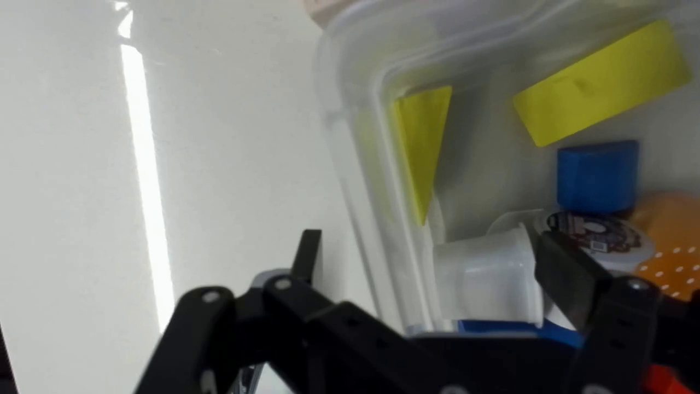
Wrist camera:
pixel column 181, row 32 distance to camera: 0.202 m
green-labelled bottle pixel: no green-labelled bottle in view
the blue block near column 596, row 178 depth estimate: 0.194 m
dist the small white cup near column 482, row 281 to pixel column 105, row 62: 0.221 m
pixel column 184, row 168 depth estimate: 0.222 m
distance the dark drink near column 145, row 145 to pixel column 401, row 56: not in the image
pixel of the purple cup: no purple cup in this image
